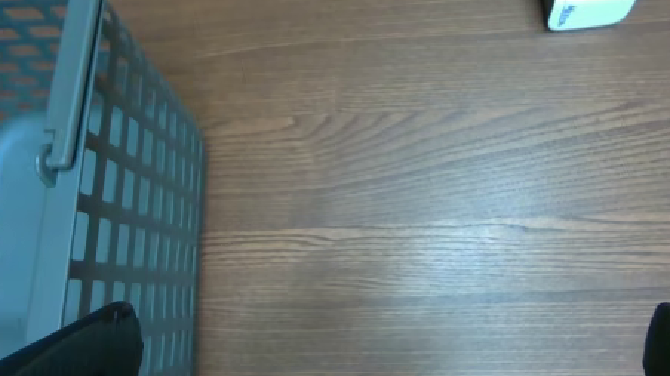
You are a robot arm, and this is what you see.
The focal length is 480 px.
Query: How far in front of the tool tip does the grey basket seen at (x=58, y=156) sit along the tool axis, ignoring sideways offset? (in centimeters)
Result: 13.3 centimeters along the approach axis.
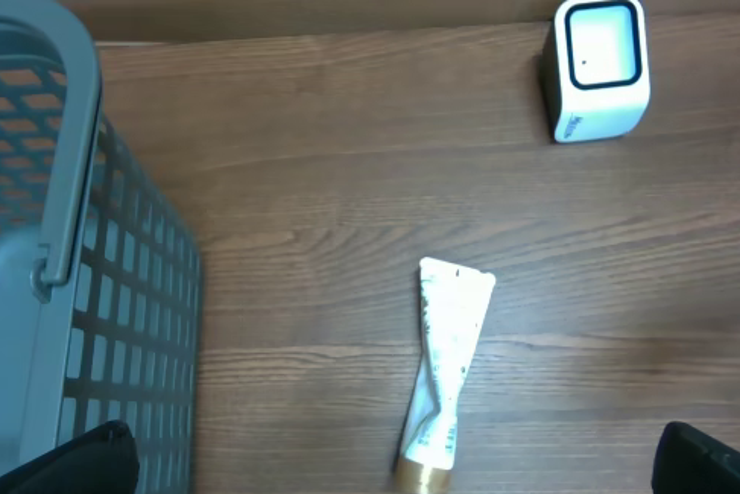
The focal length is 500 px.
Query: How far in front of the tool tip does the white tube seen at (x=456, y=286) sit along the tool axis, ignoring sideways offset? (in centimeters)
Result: 34.7 centimeters along the approach axis.
